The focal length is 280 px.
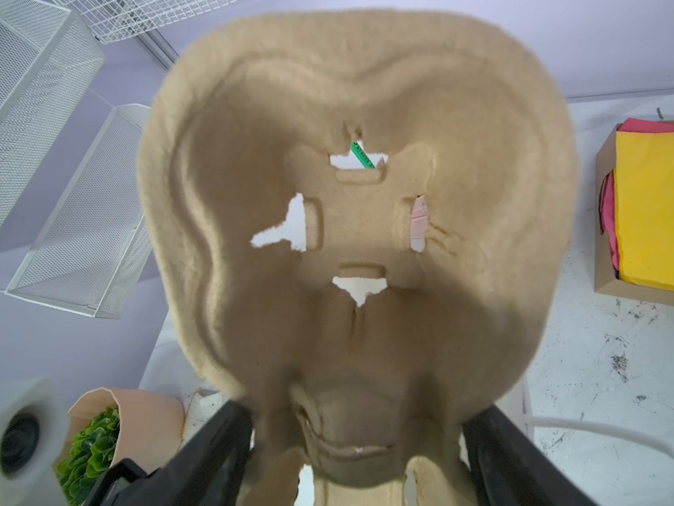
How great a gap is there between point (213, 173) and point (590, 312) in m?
0.456

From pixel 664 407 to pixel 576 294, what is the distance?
5.21 inches

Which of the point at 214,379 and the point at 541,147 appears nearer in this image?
the point at 541,147

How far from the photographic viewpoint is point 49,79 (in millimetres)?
354

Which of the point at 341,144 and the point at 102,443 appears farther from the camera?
the point at 102,443

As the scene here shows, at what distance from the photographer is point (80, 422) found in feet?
1.524

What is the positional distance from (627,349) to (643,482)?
0.410 ft

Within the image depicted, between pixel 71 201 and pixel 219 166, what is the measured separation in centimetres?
57.3

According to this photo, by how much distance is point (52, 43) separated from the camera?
343mm

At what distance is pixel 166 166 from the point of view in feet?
0.213

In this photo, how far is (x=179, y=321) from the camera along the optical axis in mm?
77

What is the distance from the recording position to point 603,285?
32.8 cm

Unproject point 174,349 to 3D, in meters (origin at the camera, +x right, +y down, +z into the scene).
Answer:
(-0.317, 0.176, 0.585)

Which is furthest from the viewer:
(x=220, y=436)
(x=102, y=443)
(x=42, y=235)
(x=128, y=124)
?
(x=128, y=124)

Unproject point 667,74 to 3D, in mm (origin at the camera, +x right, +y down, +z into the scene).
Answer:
(503, -253, 391)

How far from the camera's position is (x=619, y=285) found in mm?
313

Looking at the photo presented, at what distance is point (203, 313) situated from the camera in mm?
79
